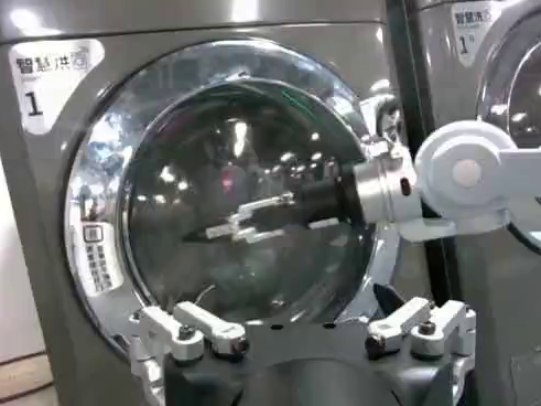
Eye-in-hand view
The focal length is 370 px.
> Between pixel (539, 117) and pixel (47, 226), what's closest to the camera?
Should be pixel (47, 226).
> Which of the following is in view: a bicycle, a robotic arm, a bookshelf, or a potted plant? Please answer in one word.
Arm
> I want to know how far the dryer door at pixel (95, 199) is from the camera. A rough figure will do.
Somewhere near 51 cm.
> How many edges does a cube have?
A cube has twelve edges.
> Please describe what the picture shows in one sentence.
A white robotic arm with a dark gripper is positioned in front of the round glass door of a grey front-loading laundry machine, with a similar machine partly visible to the right.
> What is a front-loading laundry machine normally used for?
It is normally used for washing or drying clothes and other fabrics.
